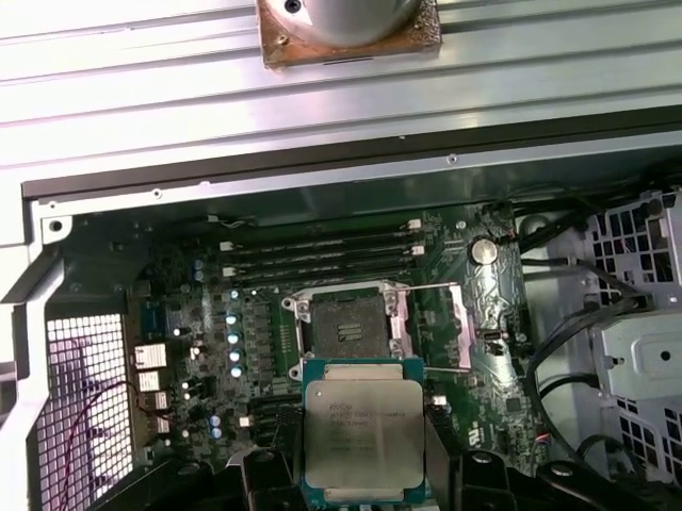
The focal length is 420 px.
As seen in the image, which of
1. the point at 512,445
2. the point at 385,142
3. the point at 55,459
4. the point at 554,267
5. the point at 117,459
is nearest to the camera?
the point at 385,142

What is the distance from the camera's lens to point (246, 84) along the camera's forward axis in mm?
373

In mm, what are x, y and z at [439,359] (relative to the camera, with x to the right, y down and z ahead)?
(80, 79, 334)

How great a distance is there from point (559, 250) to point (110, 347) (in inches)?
14.03

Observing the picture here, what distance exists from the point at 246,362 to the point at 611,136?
0.920ft

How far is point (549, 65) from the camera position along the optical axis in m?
0.367

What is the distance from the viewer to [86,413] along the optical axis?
0.834 ft

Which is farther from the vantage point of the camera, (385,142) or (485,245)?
(485,245)

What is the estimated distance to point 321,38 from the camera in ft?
1.164

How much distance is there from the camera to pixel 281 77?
373mm

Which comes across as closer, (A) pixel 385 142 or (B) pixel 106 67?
(A) pixel 385 142

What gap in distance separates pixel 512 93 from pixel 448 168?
225 millimetres

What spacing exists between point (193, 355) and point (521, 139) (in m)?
0.275

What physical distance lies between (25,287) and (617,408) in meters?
0.411

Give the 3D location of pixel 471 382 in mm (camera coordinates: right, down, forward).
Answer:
(104, 97, 332)

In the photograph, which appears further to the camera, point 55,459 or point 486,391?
point 486,391

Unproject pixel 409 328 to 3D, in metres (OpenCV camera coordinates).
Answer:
(0.056, 0.054, 0.336)

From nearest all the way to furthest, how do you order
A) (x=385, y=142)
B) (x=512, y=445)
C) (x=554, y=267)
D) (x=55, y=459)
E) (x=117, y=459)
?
1. (x=385, y=142)
2. (x=55, y=459)
3. (x=117, y=459)
4. (x=512, y=445)
5. (x=554, y=267)

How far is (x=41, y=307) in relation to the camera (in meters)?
0.210

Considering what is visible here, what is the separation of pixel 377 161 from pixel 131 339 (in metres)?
0.232

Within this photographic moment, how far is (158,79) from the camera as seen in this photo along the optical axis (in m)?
0.373

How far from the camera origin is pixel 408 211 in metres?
0.339

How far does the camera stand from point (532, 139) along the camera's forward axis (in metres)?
0.193
